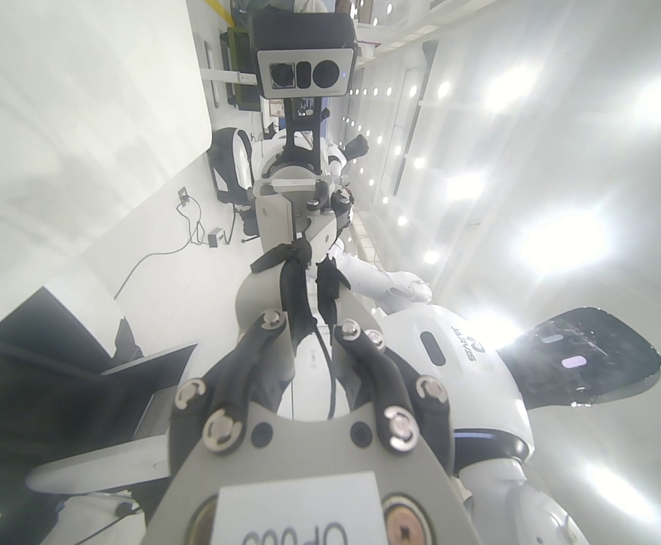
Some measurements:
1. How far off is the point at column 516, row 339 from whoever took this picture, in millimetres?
I'd estimate 516 millimetres.
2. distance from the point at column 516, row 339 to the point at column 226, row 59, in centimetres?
Looks like 340.0 centimetres.
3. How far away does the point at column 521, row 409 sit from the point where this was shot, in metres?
Its depth is about 0.393 metres.
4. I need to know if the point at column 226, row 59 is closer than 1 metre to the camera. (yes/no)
no
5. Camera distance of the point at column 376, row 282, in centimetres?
Somewhere near 59.0 centimetres.
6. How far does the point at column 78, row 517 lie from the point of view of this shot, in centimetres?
Roughly 86.6 centimetres.
